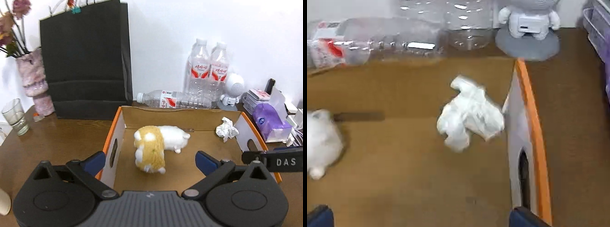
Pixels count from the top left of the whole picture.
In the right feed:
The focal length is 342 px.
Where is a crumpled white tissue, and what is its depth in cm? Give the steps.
Position in the image: (468, 114)
Edges: (437, 127), (490, 99)
Span in the image = sqrt((490 - 437)^2 + (127 - 99)^2) = 60 px
Physical span: about 5.5 cm
Distance = focal length * physical span / span in the image = 342 * 5.5 / 60 = 31.4 cm
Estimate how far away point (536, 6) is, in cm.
35.1
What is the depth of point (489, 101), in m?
0.308
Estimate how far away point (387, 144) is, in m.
0.333
